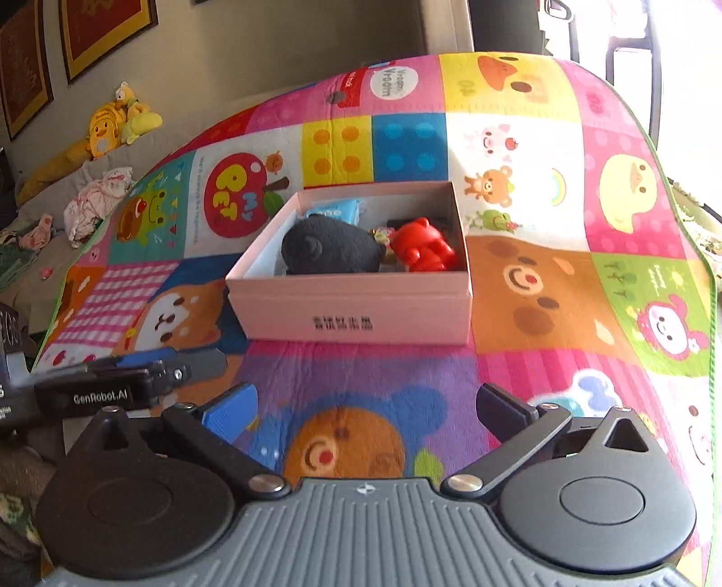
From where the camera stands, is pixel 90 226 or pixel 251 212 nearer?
pixel 251 212

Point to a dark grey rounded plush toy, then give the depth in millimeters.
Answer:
[329,248], 269 millimeters

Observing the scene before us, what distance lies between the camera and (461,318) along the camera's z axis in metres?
0.24

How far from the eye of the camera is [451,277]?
22.6 cm

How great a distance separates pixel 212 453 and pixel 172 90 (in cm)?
156.3

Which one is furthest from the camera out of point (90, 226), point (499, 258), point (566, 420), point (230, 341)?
point (90, 226)

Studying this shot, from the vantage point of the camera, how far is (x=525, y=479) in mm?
53

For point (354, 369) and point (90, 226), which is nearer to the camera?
point (354, 369)

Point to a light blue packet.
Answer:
(331, 210)

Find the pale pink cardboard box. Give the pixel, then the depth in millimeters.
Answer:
(356,311), 255 millimeters

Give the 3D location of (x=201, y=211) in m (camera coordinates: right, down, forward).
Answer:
(-0.253, -0.143, 0.462)

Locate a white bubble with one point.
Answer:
(393, 81)

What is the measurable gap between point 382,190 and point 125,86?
4.945 ft

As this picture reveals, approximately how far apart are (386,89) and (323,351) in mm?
366

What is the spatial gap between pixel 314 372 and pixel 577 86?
0.52 metres

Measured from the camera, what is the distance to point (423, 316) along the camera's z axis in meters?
0.25

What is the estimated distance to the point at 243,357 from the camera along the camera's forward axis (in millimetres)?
283

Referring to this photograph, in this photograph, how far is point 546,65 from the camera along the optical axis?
0.36 m

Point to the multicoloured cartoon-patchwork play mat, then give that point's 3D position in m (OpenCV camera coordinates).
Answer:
(532, 289), at (0.164, -0.014, 0.301)

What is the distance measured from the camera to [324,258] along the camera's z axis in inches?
10.47

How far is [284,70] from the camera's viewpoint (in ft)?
3.33

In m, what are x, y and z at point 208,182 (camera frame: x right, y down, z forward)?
(-0.241, -0.187, 0.456)
